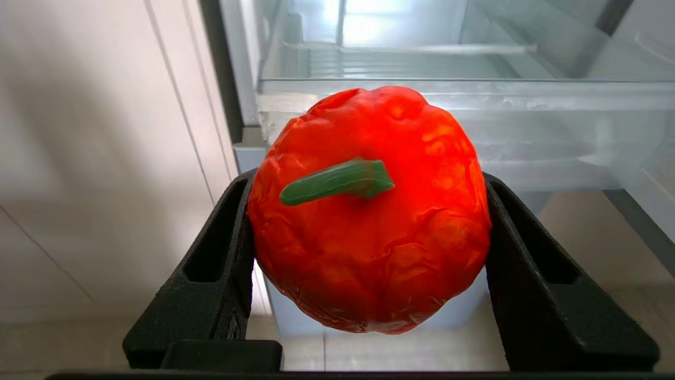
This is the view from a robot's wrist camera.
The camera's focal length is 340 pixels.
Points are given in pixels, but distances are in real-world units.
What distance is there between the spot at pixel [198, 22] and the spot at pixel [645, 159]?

Roughly 58 centimeters.

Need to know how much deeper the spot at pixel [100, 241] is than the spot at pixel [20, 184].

Roughly 14 centimeters.

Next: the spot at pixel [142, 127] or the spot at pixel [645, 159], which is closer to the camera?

The spot at pixel [645, 159].

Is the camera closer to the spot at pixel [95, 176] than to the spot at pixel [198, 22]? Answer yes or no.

No.

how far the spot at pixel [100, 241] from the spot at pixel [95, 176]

Roughly 23 centimeters.

